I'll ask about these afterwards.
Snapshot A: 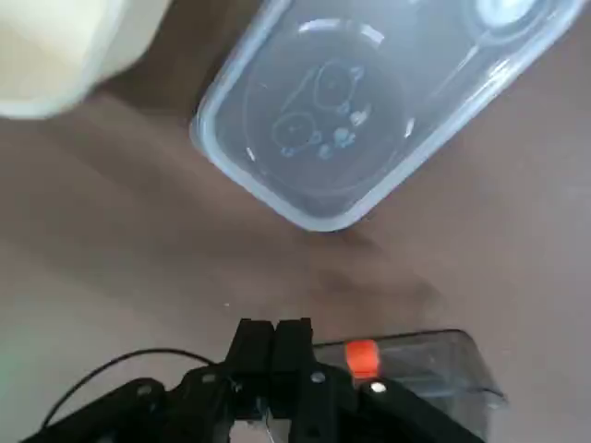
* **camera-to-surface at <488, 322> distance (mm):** 271
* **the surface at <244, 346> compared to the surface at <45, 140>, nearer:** surface at <244, 346>
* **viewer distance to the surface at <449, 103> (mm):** 187
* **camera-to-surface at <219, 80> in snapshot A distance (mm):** 187
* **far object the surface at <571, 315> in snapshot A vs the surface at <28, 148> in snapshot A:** surface at <571, 315> in snapshot A
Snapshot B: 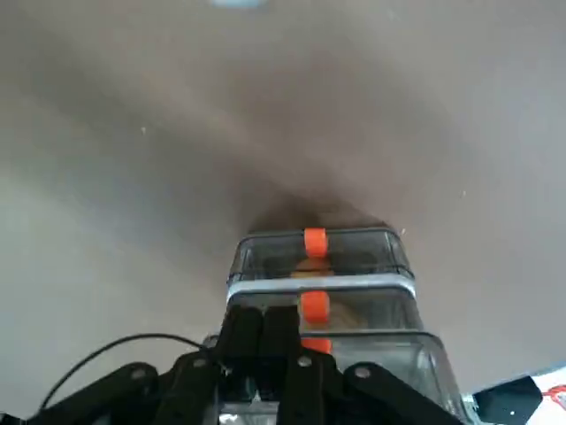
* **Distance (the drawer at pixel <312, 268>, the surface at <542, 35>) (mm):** 187
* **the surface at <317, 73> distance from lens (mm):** 200
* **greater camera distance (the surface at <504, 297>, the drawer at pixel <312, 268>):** surface at <504, 297>
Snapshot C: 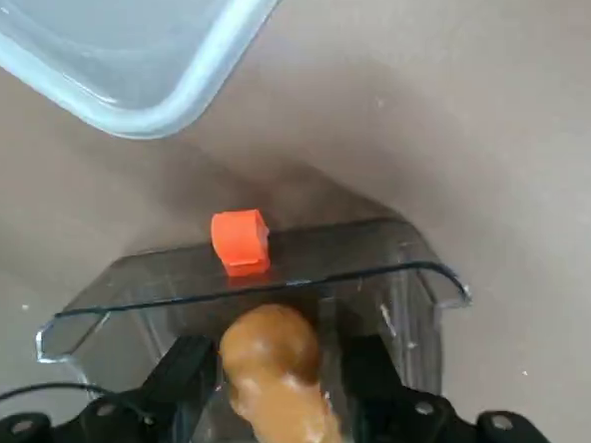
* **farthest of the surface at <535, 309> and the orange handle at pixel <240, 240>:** surface at <535, 309>
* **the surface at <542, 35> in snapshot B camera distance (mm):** 180
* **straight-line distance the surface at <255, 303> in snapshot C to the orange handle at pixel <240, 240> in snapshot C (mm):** 51
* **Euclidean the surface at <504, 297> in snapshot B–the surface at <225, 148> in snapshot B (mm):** 276
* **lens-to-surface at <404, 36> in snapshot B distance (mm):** 185
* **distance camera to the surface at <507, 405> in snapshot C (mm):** 183
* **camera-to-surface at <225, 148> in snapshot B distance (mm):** 234
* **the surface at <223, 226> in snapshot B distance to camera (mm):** 277
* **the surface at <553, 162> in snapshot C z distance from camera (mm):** 134
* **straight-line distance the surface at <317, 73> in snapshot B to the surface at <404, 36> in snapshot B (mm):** 50
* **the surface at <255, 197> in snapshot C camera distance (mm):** 145
